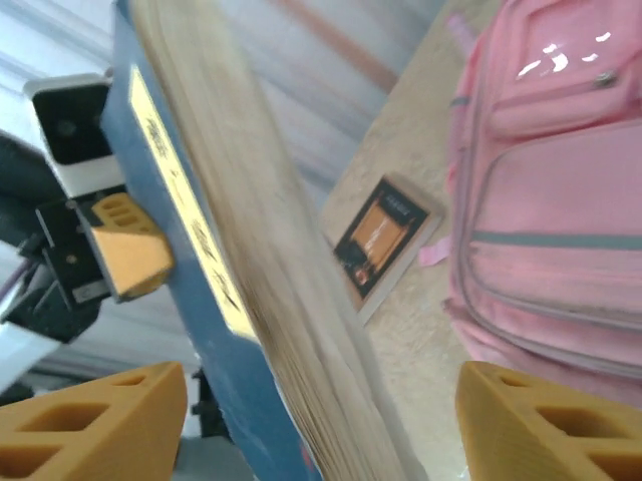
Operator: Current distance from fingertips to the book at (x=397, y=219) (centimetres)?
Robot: 44.6
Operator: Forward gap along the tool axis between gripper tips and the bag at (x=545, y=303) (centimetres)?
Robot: 17.0
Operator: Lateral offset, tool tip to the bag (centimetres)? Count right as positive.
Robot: 16.4
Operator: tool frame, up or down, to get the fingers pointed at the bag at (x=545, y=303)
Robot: down
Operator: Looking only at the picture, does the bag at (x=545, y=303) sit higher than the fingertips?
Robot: yes
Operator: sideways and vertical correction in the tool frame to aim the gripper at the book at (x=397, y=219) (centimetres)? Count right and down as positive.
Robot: [9.9, 14.2]
